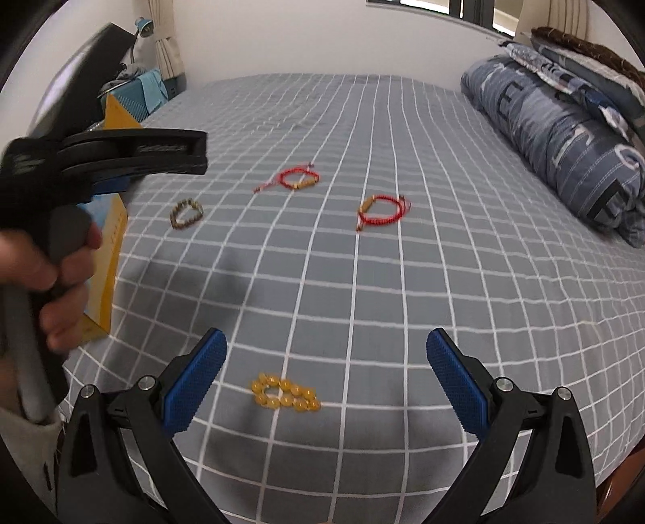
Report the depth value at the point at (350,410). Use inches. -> ~6.4 in
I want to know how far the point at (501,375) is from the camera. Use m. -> ~0.172 m
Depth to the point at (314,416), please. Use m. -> ~0.159 m
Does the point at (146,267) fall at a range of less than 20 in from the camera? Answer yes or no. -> yes
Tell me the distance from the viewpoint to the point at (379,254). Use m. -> ~0.265 m
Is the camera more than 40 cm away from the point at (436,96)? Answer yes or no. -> yes
